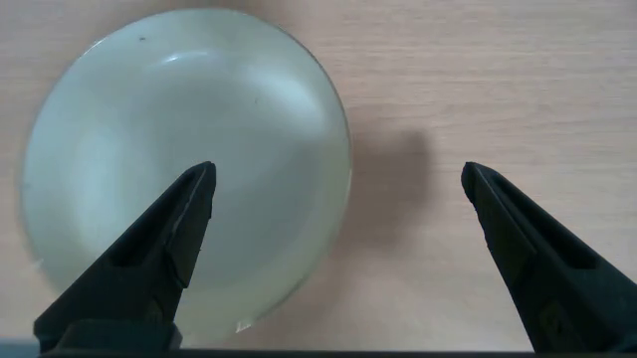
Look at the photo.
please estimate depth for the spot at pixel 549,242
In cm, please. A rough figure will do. 8 centimetres
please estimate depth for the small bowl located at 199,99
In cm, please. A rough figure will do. 18 centimetres
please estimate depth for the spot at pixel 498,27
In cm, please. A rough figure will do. 18 centimetres
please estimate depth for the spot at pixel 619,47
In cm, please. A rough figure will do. 17 centimetres
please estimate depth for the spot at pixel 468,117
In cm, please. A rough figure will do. 17 centimetres
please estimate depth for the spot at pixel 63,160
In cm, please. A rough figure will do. 17 centimetres
